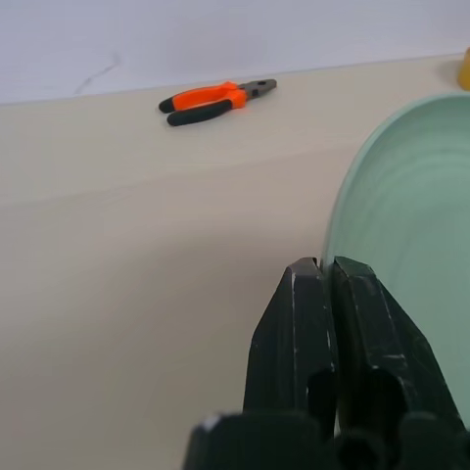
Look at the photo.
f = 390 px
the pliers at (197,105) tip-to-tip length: 5.1in
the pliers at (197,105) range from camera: 17.1in
